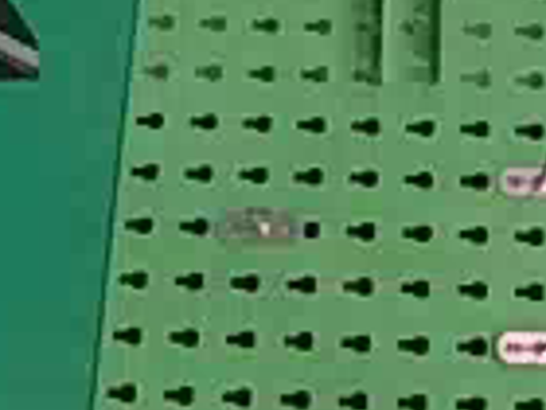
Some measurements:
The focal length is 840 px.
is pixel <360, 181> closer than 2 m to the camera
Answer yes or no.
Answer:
Yes.
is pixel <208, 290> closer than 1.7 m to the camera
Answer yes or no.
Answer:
Yes.
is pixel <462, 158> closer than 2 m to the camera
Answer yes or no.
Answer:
Yes.
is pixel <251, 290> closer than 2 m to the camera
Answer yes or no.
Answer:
Yes.
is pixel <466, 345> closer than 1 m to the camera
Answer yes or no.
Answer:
Yes.
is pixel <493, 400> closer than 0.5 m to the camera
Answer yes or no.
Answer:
No.
